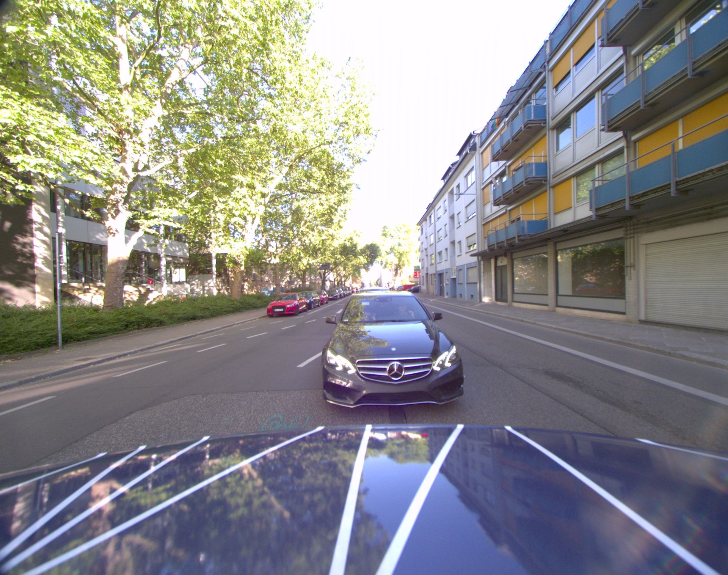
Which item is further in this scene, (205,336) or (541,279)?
(541,279)

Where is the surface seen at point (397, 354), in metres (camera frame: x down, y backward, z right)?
(0.82, -3.29, 0.42)

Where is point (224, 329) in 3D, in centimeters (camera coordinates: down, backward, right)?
(190, -1232, -629)

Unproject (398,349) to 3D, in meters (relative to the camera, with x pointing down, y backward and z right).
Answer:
(0.80, -3.43, 0.45)

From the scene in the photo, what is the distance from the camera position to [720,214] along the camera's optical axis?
21.6 feet

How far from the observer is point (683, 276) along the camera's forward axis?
7.44 m

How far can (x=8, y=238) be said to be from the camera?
12.9 meters

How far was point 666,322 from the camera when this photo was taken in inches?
310

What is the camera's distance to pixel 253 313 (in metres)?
18.5

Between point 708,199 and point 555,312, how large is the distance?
7086 millimetres

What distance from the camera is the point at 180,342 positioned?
9.51m

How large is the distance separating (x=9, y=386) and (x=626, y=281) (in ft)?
53.3

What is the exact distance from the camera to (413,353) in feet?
11.1

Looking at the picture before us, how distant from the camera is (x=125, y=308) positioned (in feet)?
37.4

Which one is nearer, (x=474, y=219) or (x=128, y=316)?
(x=128, y=316)

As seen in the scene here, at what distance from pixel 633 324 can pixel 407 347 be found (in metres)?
9.97

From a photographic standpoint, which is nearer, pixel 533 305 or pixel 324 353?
pixel 324 353

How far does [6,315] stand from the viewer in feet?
25.3

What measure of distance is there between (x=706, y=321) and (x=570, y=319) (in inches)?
163

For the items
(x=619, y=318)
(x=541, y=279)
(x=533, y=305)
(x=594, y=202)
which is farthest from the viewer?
(x=541, y=279)

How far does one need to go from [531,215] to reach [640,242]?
4.86 meters

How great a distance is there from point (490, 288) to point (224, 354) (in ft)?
62.5

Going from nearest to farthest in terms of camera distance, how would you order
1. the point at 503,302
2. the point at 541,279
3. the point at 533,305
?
the point at 533,305 → the point at 541,279 → the point at 503,302
